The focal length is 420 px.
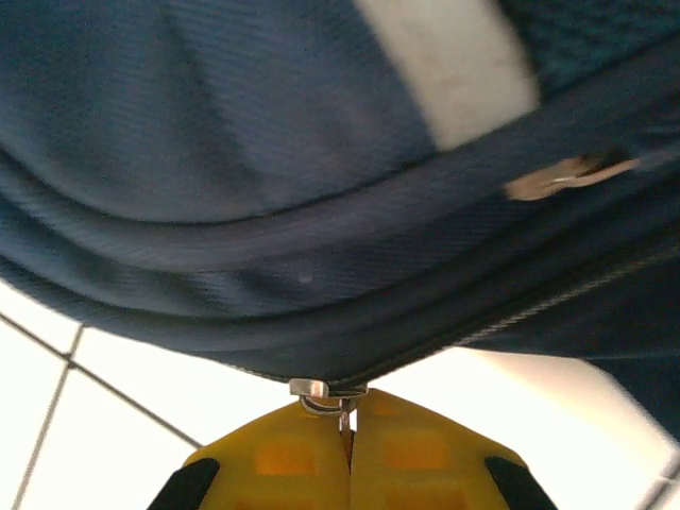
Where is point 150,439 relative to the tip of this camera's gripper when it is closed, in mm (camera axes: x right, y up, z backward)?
(-77, -37, -72)

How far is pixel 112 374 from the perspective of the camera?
6.54 inches

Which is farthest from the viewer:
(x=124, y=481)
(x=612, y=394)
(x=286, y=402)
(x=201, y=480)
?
(x=124, y=481)

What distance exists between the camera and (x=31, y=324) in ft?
0.568

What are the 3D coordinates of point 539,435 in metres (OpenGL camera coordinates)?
(0.062, -0.055, -0.130)

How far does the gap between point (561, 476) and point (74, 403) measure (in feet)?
0.604

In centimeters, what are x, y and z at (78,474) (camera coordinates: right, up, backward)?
(-11.1, -9.1, -17.6)

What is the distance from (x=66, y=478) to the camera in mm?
178

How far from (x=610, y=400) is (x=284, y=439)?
0.346ft

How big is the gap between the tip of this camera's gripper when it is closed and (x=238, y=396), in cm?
7.3

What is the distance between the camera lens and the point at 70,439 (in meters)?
0.175

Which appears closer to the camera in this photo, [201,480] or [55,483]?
[201,480]

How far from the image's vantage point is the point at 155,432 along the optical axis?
6.46 inches

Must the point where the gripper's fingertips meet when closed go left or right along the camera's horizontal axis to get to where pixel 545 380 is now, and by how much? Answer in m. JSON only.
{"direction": "right", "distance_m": 0.061}

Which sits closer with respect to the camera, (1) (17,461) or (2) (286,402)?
(2) (286,402)

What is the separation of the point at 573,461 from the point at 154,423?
149 millimetres

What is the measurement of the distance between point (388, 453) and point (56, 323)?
16.0 centimetres

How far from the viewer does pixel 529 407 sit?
5.10 inches

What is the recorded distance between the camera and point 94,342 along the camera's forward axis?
16.6cm

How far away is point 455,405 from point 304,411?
0.242 feet

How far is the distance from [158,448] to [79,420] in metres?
0.038

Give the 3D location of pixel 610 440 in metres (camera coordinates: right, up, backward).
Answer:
(0.082, -0.055, -0.125)

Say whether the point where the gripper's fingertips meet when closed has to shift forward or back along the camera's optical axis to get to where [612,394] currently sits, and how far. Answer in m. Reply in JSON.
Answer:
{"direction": "forward", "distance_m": 0.031}

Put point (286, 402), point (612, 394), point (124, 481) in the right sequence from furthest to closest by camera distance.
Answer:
point (124, 481)
point (286, 402)
point (612, 394)

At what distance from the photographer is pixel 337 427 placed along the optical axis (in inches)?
2.86

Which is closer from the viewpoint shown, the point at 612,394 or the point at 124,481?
the point at 612,394

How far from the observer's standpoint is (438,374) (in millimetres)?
135
